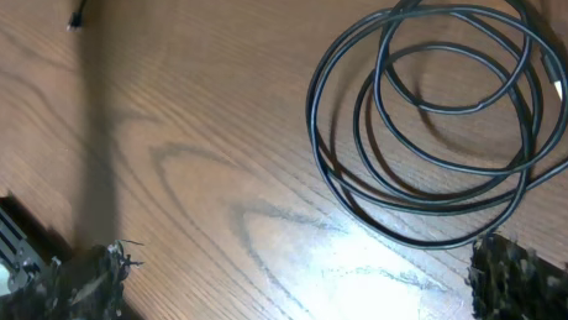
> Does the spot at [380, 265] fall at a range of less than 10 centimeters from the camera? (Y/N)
N.
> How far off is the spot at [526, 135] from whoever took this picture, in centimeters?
Around 24.6 centimeters.
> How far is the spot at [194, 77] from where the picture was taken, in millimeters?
Around 385 millimeters.
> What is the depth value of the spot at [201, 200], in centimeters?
Around 37.8 centimeters.
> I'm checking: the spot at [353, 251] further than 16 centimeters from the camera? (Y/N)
Y.
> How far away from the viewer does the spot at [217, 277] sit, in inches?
Around 14.5 inches.
